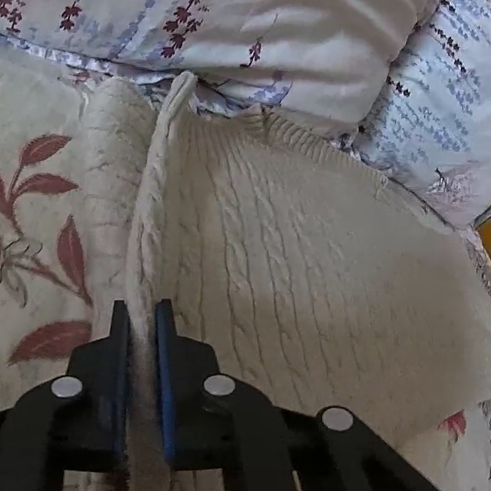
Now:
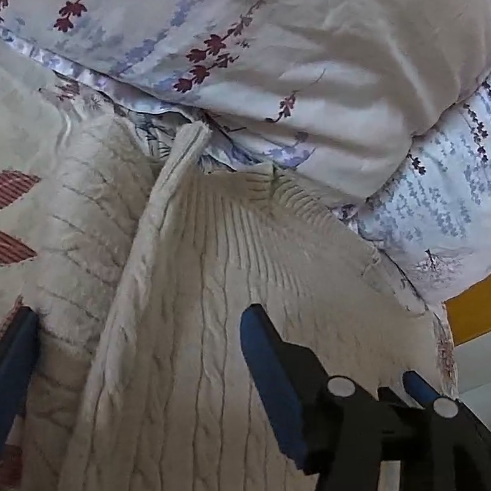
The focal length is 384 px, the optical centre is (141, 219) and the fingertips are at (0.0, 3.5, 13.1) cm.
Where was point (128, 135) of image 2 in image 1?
[132, 88]
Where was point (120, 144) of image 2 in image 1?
[126, 94]
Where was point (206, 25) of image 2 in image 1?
[171, 1]
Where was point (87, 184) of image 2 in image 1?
[106, 122]
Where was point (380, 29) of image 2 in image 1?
out of view
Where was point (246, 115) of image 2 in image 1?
[224, 66]
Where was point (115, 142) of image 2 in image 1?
[122, 93]
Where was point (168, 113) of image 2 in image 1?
[164, 80]
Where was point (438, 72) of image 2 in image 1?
out of view
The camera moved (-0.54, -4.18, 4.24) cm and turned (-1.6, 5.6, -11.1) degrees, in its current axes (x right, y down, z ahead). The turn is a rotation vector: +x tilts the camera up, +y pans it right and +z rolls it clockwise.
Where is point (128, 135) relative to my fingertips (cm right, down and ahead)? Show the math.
In image 1: (132, 88)
Lens distortion: too large to triangulate
Depth by eye ≈ 15.5 cm
Right of the camera = (x - centre x) * depth / focal length = (128 - 141) * 15.5 / 384 = -0.5 cm
Down from the camera = (y - centre y) * depth / focal length = (135 - 219) * 15.5 / 384 = -3.4 cm
From the fingertips = (right, down, depth) - fingertips = (-0.5, -3.4, 15.5) - (0.0, 3.5, 13.1) = (-0.5, -6.9, 2.4) cm
Would closing now pinch that exact spot? no
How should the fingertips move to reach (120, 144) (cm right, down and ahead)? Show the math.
In image 1: (126, 94)
Lens distortion: small
Corrected for the turn = (126, 94) rotated by (1.6, -5.6, 11.1) degrees = (114, 77)
Parallax in y = 77 - 144 = -67 px
Pixels from centre = 77 - 219 = -142 px
Depth = (focal length * move down - pixels from centre * move ahead) / parallax = (384 * (-4.18) - (-142) * 4.24) / (-67) = (-1605.12 - (-602.08)) / (-67) = -1003.04 / (-67) = 15.0 cm
Right of the camera = (x - centre x) * depth / focal length = (120 - 141) * 15.0 / 384 = -0.8 cm
Down from the camera = (y - centre y) * depth / focal length = (144 - 219) * 15.0 / 384 = -2.9 cm
From the fingertips = (right, down, depth) - fingertips = (-0.8, -2.9, 15.0) - (0.0, 3.5, 13.1) = (-0.8, -6.4, 1.9) cm
Would closing now pinch that exact spot? no
